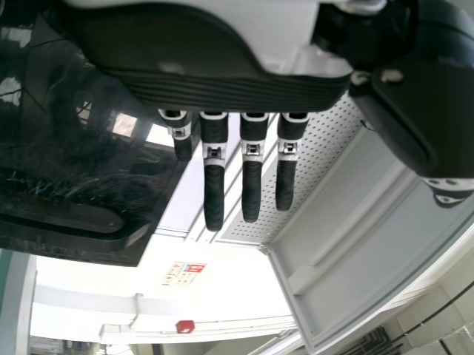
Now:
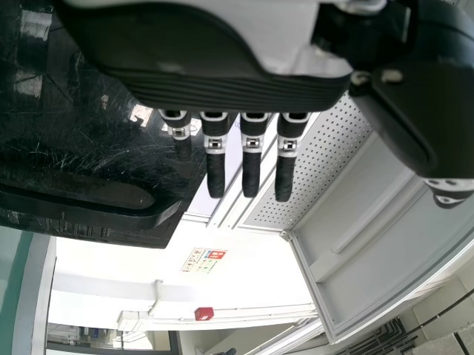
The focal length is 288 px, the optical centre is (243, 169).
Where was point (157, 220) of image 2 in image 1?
[126, 242]
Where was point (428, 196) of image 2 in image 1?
[401, 210]
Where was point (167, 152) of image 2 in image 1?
[133, 180]
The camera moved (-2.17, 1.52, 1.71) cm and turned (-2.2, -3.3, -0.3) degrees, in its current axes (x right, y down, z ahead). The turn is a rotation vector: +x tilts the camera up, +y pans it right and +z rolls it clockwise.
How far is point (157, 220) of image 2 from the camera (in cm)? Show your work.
In image 1: (126, 242)
Lens distortion: too large to triangulate
Estimated depth ≈ 28.6 cm
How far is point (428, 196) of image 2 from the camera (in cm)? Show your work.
In image 1: (401, 210)
Lens distortion: too large to triangulate
Estimated depth ≈ 68.9 cm
